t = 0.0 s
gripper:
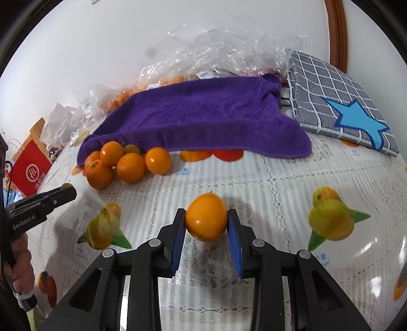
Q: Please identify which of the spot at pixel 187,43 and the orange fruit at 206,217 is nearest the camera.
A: The orange fruit at 206,217
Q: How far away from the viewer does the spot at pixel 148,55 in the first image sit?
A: 361 mm
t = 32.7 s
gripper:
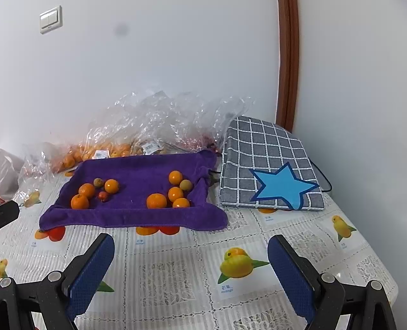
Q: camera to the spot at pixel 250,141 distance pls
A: 525 mm
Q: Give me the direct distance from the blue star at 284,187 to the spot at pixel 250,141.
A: 169 mm
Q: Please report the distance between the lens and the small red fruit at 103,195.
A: 385 mm
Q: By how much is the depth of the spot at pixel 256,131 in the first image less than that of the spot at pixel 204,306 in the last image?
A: 51 mm
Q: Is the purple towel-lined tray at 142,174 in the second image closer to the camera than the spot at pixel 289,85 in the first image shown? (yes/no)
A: No
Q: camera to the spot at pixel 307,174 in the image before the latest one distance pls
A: 147 mm
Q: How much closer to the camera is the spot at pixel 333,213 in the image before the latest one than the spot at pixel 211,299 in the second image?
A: 115 mm
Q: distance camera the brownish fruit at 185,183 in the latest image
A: 418 mm
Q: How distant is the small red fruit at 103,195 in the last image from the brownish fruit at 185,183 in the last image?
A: 184 mm
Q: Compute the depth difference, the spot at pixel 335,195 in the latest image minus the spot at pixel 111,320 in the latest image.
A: 305 mm
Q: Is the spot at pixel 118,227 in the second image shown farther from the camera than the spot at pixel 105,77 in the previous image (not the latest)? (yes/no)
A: No
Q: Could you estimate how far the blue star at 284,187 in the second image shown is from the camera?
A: 408 mm
